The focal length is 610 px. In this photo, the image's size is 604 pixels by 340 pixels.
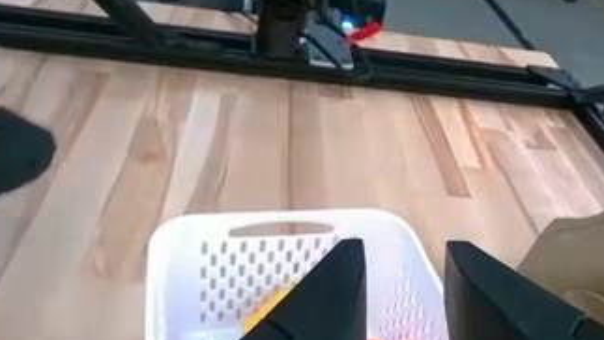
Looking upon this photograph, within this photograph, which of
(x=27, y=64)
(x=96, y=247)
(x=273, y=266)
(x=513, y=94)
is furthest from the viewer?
(x=513, y=94)

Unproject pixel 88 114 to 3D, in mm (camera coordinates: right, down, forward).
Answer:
(-194, -51, 579)

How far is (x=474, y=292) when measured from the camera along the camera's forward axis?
0.300 feet

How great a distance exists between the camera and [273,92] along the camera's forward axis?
0.663 m

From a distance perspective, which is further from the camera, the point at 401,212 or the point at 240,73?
the point at 240,73

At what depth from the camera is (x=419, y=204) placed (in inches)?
20.71

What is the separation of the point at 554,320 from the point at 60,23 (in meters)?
0.714

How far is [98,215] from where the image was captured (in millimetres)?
464

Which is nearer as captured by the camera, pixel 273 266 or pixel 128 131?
pixel 273 266

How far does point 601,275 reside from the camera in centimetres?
36.9

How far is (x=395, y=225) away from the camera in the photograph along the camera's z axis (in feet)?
1.170

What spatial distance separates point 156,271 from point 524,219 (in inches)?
13.56

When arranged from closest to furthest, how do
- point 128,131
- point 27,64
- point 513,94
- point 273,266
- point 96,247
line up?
point 273,266 → point 96,247 → point 128,131 → point 27,64 → point 513,94

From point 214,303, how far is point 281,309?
303 millimetres

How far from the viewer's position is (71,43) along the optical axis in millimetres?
669

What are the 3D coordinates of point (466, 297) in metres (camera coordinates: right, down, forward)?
(0.026, 0.020, 0.094)

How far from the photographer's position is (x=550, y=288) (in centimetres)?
40.5

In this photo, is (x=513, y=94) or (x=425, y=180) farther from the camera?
(x=513, y=94)

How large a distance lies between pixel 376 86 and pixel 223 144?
223 mm

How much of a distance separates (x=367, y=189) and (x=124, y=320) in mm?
236

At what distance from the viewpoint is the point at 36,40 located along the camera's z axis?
0.666 metres

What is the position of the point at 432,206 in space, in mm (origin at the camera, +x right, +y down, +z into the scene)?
(116, 32, 526)

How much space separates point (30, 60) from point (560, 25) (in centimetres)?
390.3
